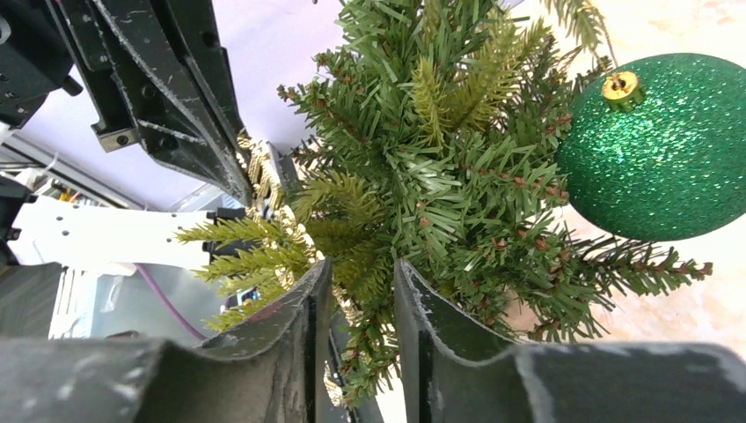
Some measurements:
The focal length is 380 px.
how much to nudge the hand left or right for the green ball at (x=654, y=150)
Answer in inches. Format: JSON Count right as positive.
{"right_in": 4}
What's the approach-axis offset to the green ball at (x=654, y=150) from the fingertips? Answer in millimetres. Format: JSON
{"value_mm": 23}
